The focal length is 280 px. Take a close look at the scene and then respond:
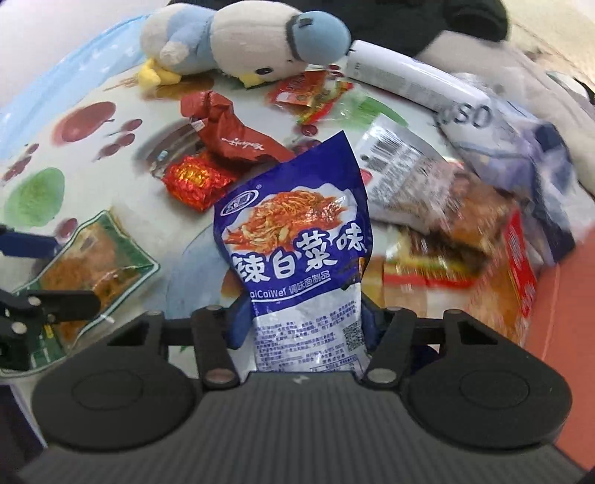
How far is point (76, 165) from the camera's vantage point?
21.7cm

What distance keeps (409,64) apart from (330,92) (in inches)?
4.86

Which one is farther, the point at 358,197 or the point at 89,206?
the point at 89,206

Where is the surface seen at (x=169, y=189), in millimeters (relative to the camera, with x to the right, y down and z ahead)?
(-106, -32, 201)

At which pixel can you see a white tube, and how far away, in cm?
(409, 75), 29.7 cm

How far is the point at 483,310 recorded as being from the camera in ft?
0.530

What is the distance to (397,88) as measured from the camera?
32.1 cm

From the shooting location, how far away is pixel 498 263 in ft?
0.565

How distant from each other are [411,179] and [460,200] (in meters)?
0.046

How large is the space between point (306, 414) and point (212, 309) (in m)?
0.061

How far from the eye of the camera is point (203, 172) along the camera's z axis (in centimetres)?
20.6

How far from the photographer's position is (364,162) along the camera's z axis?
0.242 meters

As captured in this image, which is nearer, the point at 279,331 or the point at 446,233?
the point at 279,331

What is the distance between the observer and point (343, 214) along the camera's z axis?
14.0 cm

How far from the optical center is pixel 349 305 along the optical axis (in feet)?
0.400

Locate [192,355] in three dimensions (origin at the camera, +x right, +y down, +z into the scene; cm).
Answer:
(-6.8, 7.7, 14.7)

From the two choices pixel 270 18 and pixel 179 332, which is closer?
pixel 179 332

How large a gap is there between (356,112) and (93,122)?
33.0 cm
